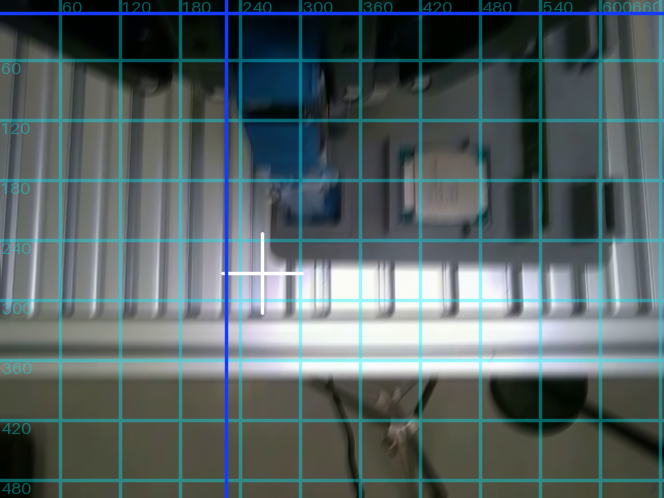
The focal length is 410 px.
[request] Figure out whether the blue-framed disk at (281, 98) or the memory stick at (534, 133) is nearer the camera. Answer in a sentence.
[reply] The blue-framed disk is nearer.
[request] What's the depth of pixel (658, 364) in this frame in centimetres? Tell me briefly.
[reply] Depth: 24.5 centimetres.
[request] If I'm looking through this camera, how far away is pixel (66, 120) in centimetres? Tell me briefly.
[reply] 26.4 centimetres.
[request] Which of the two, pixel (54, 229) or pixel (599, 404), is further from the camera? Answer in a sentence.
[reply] Pixel (599, 404) is deeper.
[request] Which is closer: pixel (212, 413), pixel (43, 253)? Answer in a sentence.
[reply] It looks like pixel (43, 253) is nearer.
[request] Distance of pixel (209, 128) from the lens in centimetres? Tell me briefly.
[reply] Approximately 26.2 centimetres.
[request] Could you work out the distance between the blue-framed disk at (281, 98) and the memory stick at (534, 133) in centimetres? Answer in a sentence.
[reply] They're about 19.8 centimetres apart.
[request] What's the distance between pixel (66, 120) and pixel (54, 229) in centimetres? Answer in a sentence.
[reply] It's about 7.2 centimetres.
